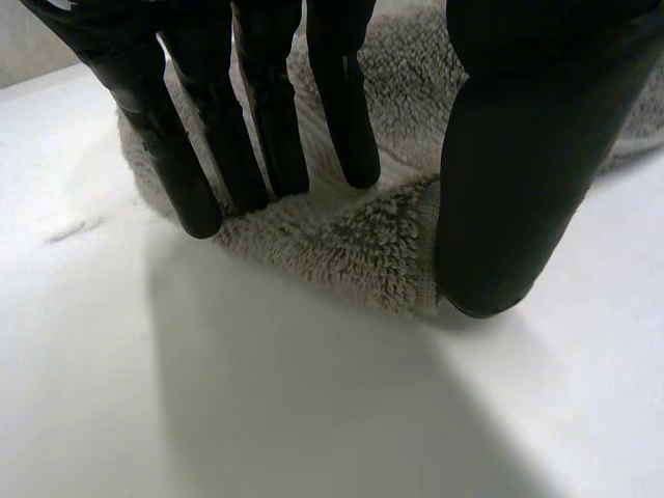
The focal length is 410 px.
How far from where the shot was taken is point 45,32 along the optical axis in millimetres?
589

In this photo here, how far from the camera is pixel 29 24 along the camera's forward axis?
0.58 metres

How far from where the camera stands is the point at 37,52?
59.7 centimetres
